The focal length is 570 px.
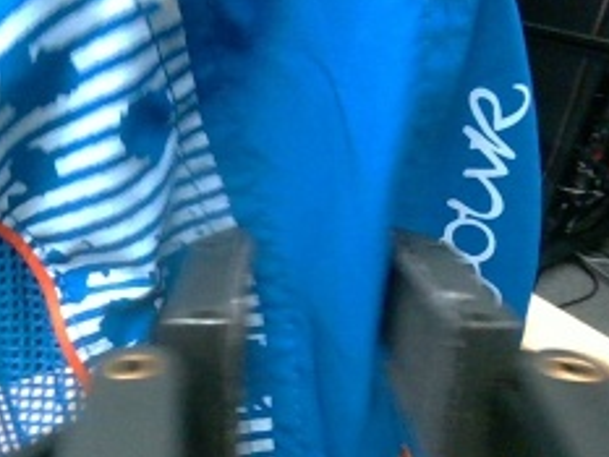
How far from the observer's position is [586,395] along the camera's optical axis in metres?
0.067

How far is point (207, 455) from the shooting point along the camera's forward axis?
7.9cm

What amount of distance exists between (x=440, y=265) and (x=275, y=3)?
59mm

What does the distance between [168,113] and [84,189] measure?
0.073 ft

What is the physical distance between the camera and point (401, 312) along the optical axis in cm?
9.4

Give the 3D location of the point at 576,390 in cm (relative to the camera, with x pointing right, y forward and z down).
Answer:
(3.2, 6.8, 1.9)

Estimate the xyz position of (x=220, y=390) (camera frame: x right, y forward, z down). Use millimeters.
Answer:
(-12, 77, 22)

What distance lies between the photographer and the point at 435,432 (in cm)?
8.0

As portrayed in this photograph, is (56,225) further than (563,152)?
No

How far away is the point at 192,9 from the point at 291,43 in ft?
0.066

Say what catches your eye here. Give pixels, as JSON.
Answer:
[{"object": "blue fabric", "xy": [322, 176]}]

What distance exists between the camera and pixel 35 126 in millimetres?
105

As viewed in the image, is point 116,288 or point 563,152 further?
point 563,152

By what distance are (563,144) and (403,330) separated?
5.205ft

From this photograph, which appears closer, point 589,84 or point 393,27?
point 393,27

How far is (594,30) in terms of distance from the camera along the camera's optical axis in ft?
4.212

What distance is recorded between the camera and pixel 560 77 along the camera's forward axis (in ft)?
4.543

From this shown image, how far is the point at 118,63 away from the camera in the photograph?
0.102 m
